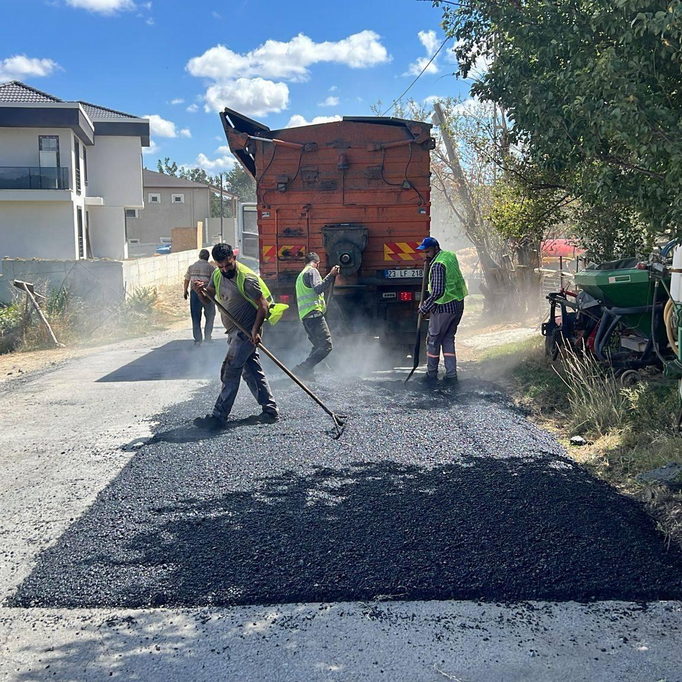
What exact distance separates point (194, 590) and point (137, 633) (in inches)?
14.9

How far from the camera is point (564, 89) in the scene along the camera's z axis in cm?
451

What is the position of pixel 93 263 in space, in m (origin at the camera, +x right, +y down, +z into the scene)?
(-5.04, -1.58, 14.98)

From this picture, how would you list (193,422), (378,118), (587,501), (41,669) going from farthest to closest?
(378,118), (193,422), (587,501), (41,669)

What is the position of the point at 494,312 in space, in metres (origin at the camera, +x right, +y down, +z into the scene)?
(3.09, -0.58, 14.79)

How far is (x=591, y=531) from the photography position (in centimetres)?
401

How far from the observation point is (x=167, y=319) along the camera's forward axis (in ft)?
54.7

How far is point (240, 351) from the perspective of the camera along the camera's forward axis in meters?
6.62

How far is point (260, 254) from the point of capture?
9.99 m

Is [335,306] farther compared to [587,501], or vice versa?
[335,306]

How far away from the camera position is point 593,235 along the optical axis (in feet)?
28.9

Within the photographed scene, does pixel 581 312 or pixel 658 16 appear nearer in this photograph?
pixel 658 16

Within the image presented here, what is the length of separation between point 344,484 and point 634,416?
262 centimetres

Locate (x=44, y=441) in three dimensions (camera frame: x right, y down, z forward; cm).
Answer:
(-260, 88, 644)

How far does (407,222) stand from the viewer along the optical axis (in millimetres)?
9820

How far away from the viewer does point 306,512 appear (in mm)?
4383

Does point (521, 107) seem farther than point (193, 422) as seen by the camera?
No

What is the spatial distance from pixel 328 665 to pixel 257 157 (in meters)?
7.77

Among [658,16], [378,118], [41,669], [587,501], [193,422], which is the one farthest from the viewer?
[378,118]

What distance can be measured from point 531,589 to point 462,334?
1063cm

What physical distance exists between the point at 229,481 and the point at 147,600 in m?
1.61

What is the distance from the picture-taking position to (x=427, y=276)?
8.73m

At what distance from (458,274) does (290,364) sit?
276 centimetres
